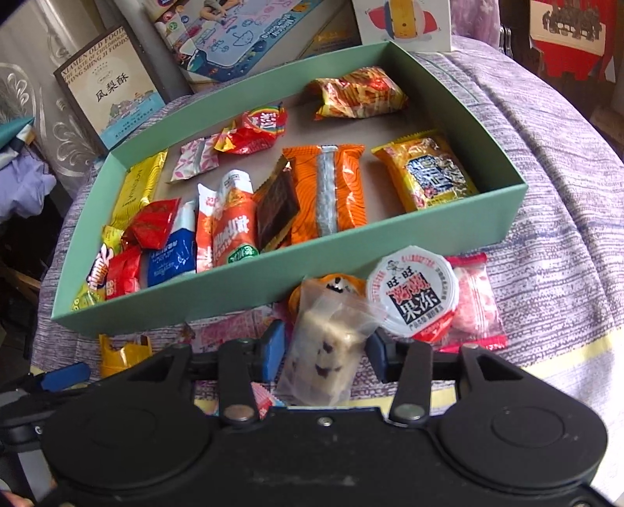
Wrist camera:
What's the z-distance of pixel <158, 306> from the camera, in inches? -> 6.8 in
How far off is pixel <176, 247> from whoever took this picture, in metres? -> 0.218 m
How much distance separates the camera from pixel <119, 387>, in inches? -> 2.2 in
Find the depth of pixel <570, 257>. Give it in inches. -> 5.9 in
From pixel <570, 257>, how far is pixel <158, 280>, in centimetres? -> 31.5 cm
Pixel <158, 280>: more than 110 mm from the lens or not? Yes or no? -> yes
